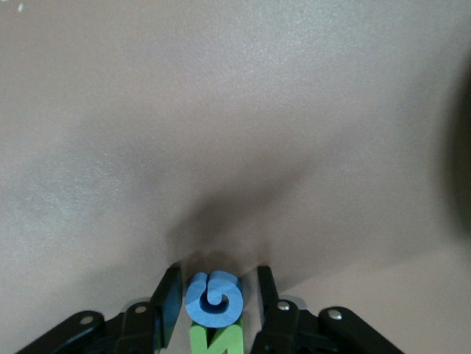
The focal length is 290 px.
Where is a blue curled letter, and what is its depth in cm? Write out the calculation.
Pixel: (215, 306)
Opposite edges: (185, 299), (242, 299)
Apparent span = 242 - 185 = 57 px
Real span ≈ 2.9 cm
Distance from the camera = focal length · real span / apparent span = 290 · 2.9 / 57 = 14.8 cm
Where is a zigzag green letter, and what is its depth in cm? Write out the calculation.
Pixel: (228, 338)
Opposite edges: (191, 338), (242, 335)
Apparent span = √((242 - 191)² + (338 - 335)²) = 51 px
Real span ≈ 2.9 cm
Distance from the camera = focal length · real span / apparent span = 290 · 2.9 / 51 = 16.5 cm
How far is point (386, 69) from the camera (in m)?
0.127
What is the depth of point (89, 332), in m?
0.102
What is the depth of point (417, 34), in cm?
12.3
